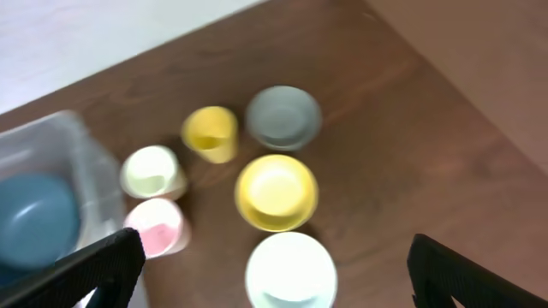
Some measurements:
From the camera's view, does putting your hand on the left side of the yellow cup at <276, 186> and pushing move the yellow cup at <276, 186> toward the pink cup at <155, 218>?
no
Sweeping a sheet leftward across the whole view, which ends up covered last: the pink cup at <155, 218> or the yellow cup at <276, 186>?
the pink cup
